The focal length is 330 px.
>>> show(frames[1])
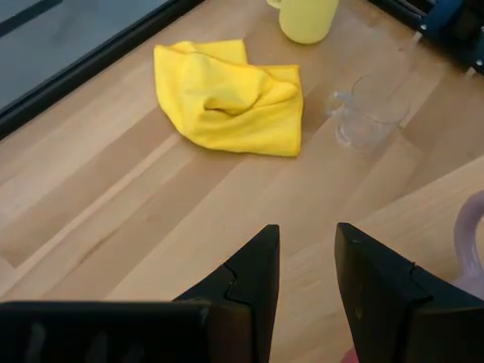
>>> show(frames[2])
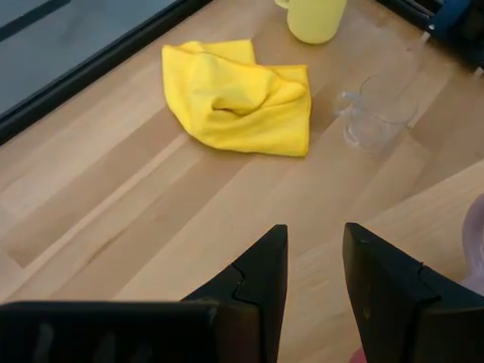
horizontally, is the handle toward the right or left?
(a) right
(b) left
(a)
